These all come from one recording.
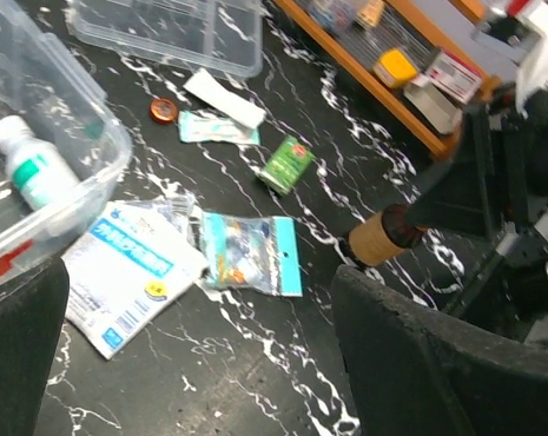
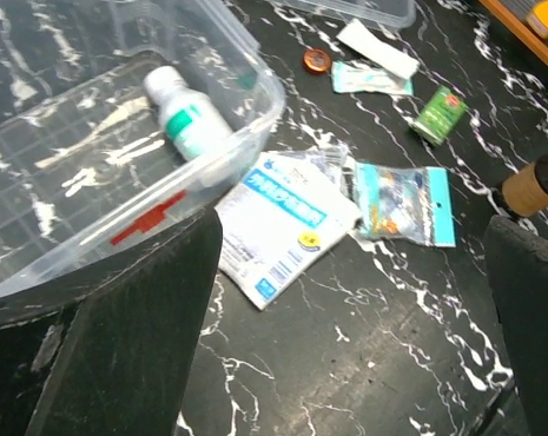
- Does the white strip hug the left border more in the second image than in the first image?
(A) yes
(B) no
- B
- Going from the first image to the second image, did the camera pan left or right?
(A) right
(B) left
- B
